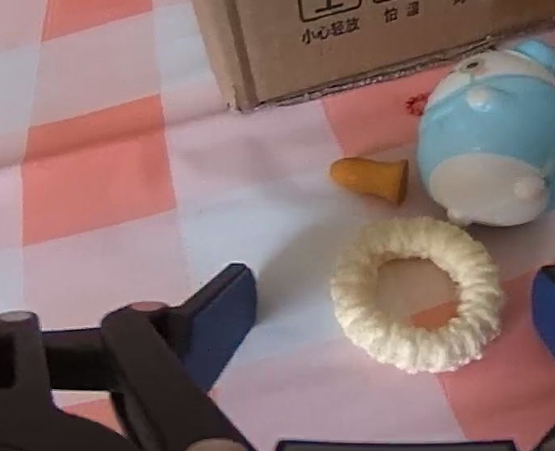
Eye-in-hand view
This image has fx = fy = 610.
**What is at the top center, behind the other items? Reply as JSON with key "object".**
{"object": "cardboard box"}

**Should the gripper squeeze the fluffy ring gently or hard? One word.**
Gently

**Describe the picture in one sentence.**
A dark gripper is over a checked cloth with a cream fluffy ring, a small orange object, a blue-and-white toy and a cardboard box.

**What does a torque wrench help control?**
How tightly a bolt is turned

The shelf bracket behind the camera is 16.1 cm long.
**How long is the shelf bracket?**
The shelf bracket is 16.1 cm long.

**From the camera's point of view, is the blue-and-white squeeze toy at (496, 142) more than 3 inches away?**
Yes.

